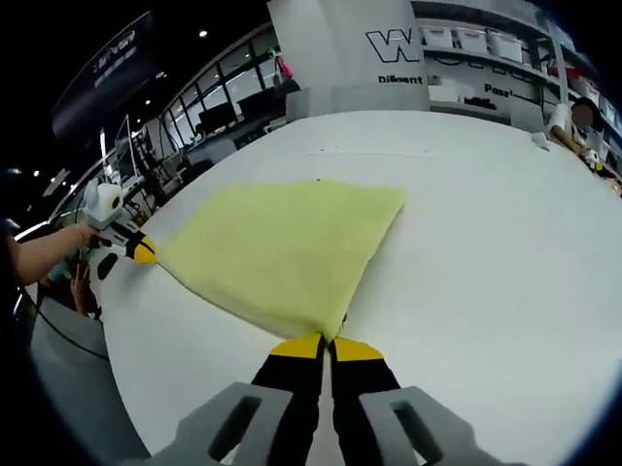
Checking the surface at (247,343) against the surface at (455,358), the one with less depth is the surface at (455,358).
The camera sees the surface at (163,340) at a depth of 15.6 centimetres.
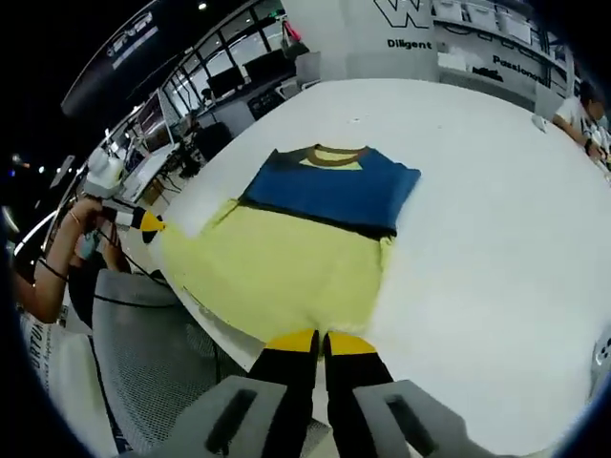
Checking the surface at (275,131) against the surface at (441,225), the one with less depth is the surface at (441,225).
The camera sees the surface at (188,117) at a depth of 353.2 centimetres.
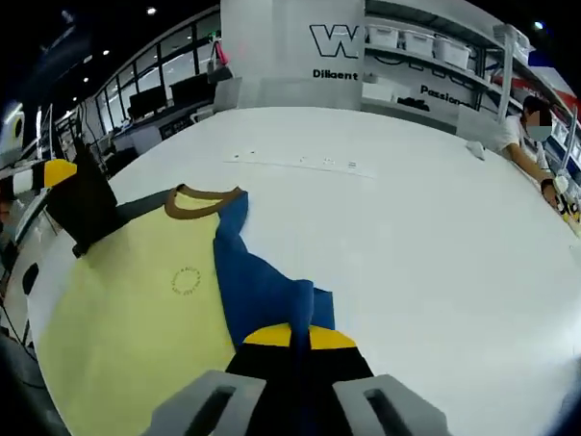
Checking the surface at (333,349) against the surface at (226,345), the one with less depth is the surface at (333,349).
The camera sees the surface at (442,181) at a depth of 30.6 centimetres.
